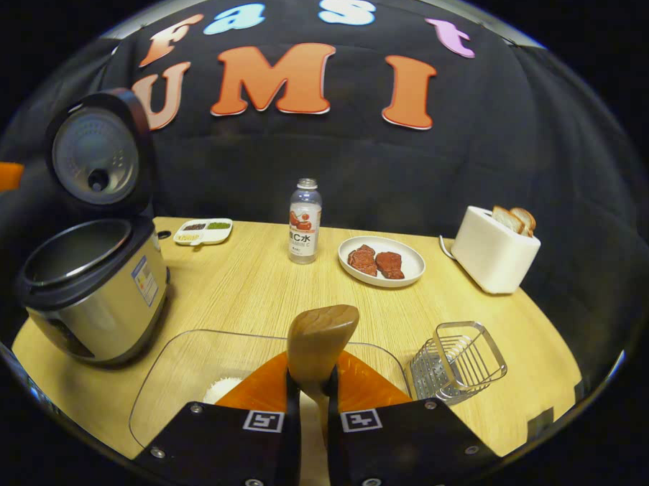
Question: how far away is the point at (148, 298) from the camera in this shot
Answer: 22.9 cm

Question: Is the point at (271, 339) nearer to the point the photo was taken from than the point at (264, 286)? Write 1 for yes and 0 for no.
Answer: 1

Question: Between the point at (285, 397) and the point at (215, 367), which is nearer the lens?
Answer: The point at (285, 397)

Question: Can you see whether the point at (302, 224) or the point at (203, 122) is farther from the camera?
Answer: The point at (203, 122)

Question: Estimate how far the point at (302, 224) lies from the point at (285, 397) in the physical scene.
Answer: 39.3 cm

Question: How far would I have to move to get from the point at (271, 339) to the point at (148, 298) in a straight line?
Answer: 18.4 cm

